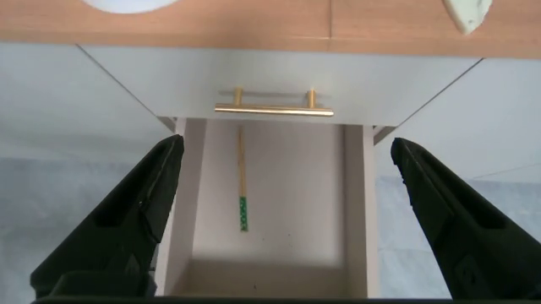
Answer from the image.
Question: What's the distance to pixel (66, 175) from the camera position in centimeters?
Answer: 93.5

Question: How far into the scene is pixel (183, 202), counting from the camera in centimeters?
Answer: 47.2

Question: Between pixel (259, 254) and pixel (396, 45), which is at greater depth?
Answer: pixel (259, 254)

